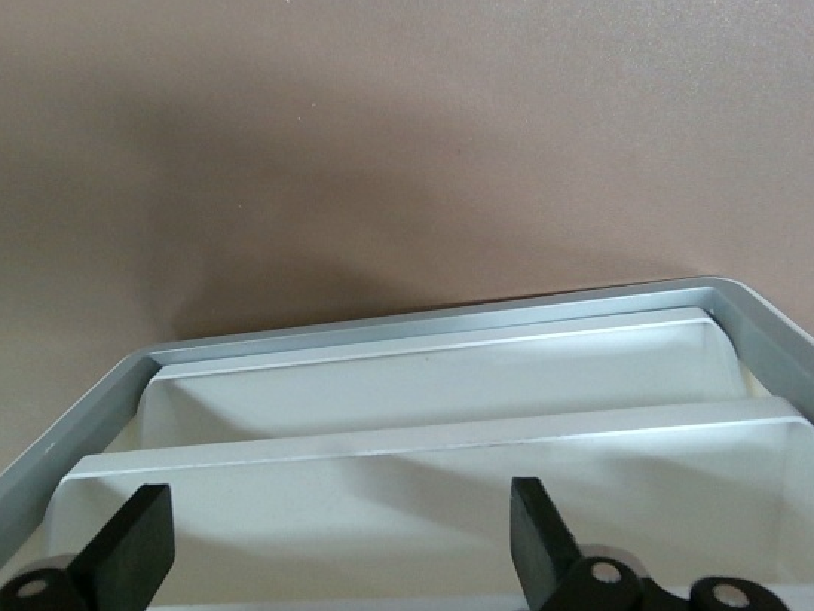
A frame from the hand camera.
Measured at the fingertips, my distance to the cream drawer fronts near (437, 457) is 3.7 centimetres.
